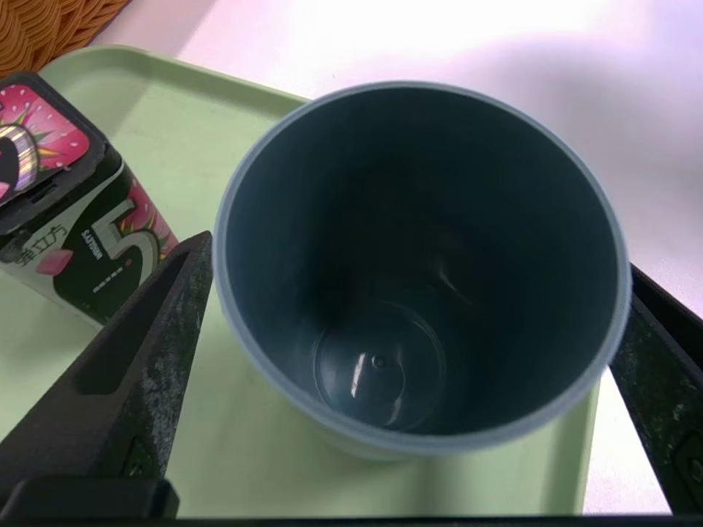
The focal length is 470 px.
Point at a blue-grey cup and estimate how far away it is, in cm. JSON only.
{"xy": [422, 270], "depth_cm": 14.5}
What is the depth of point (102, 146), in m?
0.12
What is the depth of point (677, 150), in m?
0.23
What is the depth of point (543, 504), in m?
0.16
